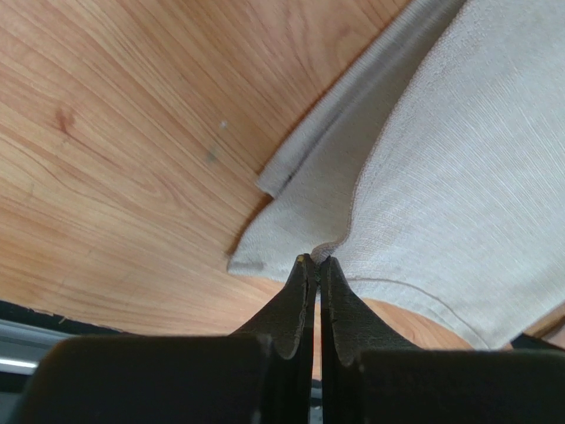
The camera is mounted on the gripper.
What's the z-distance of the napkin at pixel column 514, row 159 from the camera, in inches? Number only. 7.0
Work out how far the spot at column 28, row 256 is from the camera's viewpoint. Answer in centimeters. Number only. 15.4
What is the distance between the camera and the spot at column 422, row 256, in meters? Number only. 0.217
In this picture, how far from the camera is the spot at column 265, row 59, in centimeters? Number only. 12.0
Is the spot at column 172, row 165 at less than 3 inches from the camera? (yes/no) no
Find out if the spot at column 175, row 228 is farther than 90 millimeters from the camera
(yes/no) yes
